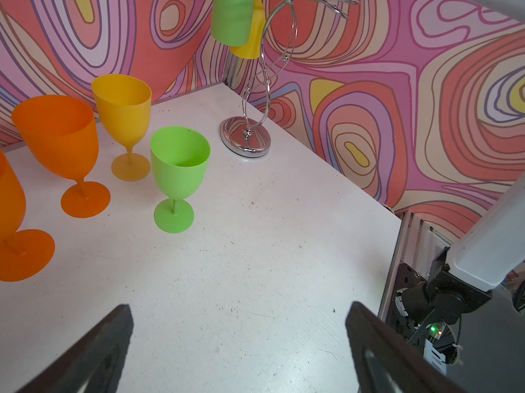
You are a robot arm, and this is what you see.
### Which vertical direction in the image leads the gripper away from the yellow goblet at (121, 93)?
down

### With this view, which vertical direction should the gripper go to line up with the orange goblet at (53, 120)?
up

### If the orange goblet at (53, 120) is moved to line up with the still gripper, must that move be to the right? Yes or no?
yes

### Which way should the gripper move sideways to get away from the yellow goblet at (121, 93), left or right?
right

